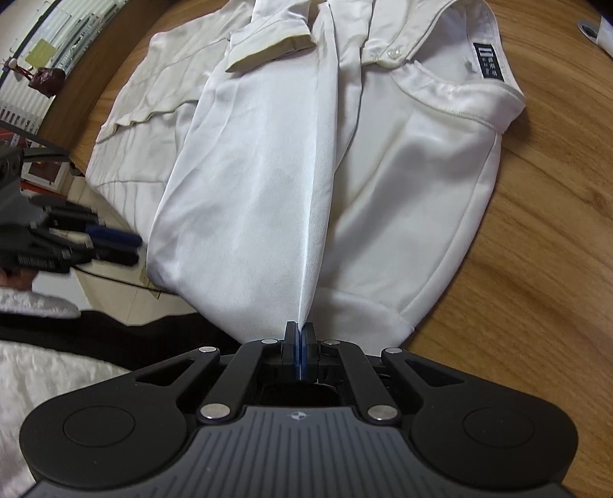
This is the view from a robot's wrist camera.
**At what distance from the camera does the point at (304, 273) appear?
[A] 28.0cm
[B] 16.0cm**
B

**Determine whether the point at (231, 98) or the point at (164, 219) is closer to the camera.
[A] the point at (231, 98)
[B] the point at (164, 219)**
B

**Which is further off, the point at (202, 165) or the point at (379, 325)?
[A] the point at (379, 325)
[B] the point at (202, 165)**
B

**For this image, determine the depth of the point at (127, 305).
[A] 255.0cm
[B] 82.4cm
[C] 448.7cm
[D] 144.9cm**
D

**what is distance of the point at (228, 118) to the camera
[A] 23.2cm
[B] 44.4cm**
A

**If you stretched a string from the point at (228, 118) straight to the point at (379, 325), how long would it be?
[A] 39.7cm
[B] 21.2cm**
B

